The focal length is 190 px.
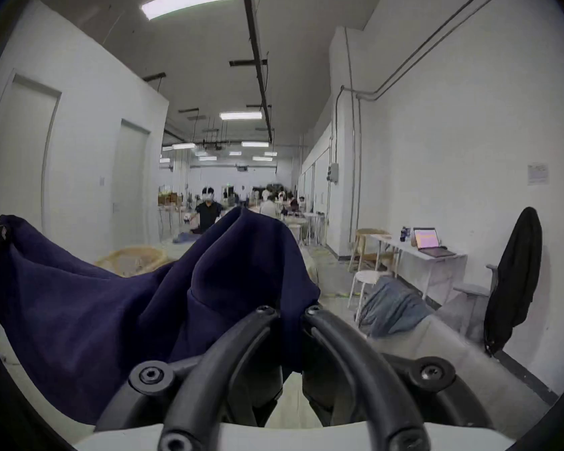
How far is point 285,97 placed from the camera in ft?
20.509

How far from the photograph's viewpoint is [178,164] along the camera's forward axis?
704.7 centimetres

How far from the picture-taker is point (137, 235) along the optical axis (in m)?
2.686

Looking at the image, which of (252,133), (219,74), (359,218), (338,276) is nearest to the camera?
(338,276)

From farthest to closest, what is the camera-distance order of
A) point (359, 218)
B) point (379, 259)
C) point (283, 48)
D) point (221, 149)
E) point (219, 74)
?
point (221, 149), point (219, 74), point (283, 48), point (359, 218), point (379, 259)

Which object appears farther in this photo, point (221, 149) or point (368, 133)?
point (221, 149)

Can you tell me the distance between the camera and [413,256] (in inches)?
81.53

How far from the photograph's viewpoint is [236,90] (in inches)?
229.70

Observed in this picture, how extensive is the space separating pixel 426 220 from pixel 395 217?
0.716 metres

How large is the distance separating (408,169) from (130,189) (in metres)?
4.199

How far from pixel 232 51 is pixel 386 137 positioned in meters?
4.712

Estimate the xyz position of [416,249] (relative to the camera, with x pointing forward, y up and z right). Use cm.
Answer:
(141.6, -22.9, 119.7)

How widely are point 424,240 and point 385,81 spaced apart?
2.846 metres

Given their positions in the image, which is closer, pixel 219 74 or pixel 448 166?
pixel 448 166

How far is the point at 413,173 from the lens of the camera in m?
2.045

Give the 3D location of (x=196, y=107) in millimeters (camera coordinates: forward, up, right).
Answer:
(6851, 5149, -3852)

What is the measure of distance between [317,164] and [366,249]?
11.831ft

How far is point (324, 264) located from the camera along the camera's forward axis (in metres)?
3.221

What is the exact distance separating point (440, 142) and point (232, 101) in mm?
7694

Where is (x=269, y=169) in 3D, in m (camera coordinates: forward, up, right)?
(7.339, 2.235, -0.512)

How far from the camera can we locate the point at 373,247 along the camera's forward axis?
8.448 ft

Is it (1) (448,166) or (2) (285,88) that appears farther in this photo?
(2) (285,88)

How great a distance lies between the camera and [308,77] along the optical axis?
4903 mm
